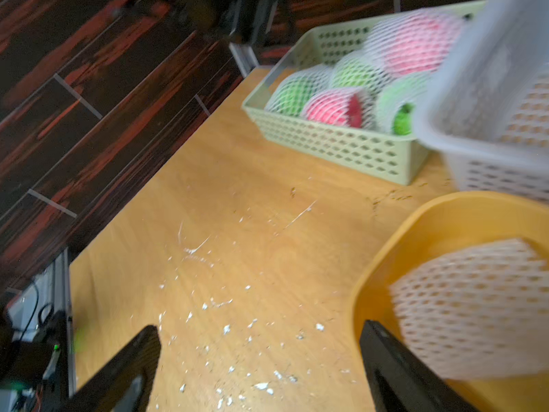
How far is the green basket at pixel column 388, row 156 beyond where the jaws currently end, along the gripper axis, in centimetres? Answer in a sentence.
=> For the fingertips to be even with the green basket at pixel column 388, row 156, the arm must advance 19.0 cm.
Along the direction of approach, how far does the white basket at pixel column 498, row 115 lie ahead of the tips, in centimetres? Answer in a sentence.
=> Along where the gripper points, the separation between its tips and the white basket at pixel column 498, row 115 is 20.9 cm.
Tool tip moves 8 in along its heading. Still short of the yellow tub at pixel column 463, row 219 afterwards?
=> nope
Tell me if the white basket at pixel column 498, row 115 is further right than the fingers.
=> yep
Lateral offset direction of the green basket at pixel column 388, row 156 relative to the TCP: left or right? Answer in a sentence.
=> Compared with the jaws, the green basket at pixel column 388, row 156 is off to the right.
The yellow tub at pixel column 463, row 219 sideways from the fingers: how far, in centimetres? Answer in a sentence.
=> Compared with the fingertips, the yellow tub at pixel column 463, row 219 sits off to the side by 17.3 cm right.
